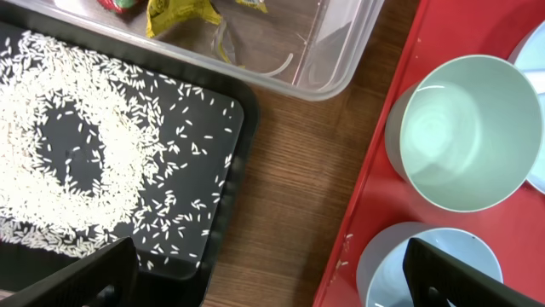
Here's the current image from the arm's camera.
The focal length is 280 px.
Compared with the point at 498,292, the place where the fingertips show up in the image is higher.
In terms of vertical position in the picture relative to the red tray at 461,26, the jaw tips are further down.
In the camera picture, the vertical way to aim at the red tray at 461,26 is up.
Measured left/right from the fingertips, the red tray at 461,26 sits 168 millimetres to the right.
